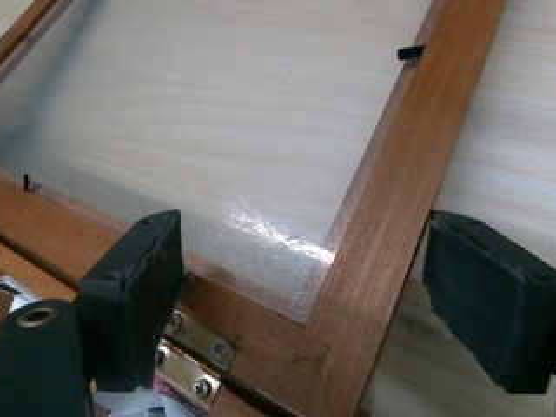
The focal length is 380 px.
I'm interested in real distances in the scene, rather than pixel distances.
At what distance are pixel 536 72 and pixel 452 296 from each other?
10.0 centimetres

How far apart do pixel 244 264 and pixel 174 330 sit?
0.06 meters

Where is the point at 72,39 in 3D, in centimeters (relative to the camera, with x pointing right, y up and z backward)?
(-13.8, 11.4, -24.9)

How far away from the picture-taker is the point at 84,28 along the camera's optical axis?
24.7cm

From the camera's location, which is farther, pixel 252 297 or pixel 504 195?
pixel 504 195

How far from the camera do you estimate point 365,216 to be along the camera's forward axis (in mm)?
98

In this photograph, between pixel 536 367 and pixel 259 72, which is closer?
pixel 536 367

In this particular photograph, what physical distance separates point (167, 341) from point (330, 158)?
0.09 meters

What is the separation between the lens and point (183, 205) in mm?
172

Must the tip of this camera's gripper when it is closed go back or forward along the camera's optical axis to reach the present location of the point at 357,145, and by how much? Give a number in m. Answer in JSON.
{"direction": "forward", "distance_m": 0.038}

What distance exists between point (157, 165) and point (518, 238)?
154 millimetres

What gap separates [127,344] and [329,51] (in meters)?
0.15

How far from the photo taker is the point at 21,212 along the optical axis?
0.456 ft

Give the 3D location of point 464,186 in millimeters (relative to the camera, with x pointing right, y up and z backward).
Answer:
(65, 8, -131)

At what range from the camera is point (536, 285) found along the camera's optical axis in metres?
0.06

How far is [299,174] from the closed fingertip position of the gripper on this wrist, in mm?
48

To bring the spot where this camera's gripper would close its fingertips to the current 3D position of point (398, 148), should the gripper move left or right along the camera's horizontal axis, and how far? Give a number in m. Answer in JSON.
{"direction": "right", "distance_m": 0.027}

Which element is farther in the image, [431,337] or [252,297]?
[431,337]

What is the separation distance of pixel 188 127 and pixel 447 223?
0.14 m

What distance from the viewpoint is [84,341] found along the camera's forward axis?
0.209 ft

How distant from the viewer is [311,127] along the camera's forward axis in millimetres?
160

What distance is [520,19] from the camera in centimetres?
14.2

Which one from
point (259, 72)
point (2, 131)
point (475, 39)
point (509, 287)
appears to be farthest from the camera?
point (2, 131)

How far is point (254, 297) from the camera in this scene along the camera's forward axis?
0.319 ft

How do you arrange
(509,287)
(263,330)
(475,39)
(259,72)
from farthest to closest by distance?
1. (259,72)
2. (475,39)
3. (263,330)
4. (509,287)

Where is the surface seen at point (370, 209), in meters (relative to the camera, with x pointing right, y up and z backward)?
(0.024, 0.000, -0.099)

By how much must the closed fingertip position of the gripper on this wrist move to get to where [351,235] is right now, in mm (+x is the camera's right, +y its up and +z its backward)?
(12, 0, 15)
